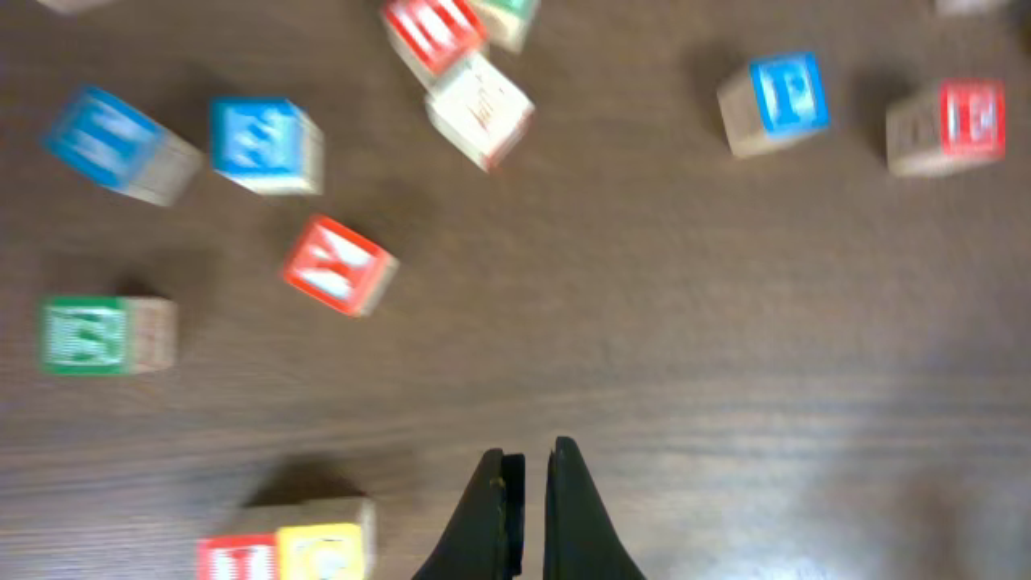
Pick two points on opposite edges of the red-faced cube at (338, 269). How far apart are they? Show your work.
True size ≈ 2.9 cm
Edge pixels: (322, 300), (358, 235)
Apparent size = √((358 - 322)² + (300 - 235)²) = 74 px
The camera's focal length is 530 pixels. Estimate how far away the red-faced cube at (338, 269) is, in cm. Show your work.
Depth = focal length · true size / apparent size = 530 · 2.9 / 74 = 20.8 cm
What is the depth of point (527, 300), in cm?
24.4
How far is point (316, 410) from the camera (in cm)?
23.5
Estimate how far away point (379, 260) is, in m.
0.210
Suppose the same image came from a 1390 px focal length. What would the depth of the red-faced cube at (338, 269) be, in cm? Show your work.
Depth = focal length · true size / apparent size = 1390 · 2.9 / 74 = 54.5 cm
